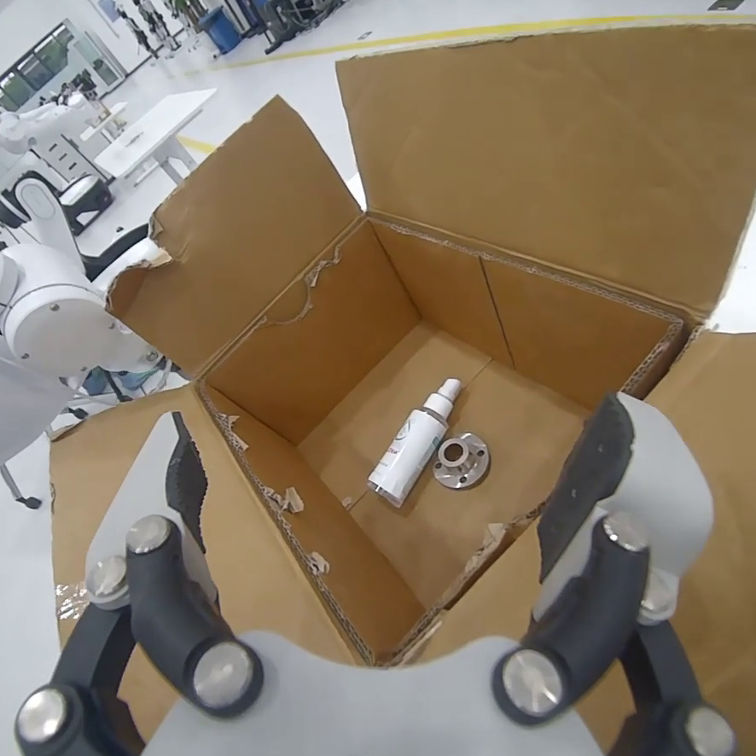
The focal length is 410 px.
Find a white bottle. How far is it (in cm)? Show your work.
Pixel: (392, 478)
Edge pixels: (382, 496), (454, 379)
Size in pixels = sqrt((454 - 382)**2 + (496 - 379)**2) = 137 px
Physical size ~ 13.6 cm
Depth = focal length * physical size / size in pixels = 410 * 13.6 / 137 = 40.7 cm
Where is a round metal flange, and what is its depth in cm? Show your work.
Pixel: (461, 462)
Edge pixels: (434, 461), (489, 461)
Size in pixels = 489 - 434 = 55 px
Physical size ~ 5.0 cm
Depth = focal length * physical size / size in pixels = 410 * 5.0 / 55 = 37.3 cm
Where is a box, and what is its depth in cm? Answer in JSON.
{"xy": [544, 243], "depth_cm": 25.8}
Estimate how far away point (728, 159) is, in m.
0.157
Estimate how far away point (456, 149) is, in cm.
27.5
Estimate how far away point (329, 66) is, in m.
3.116
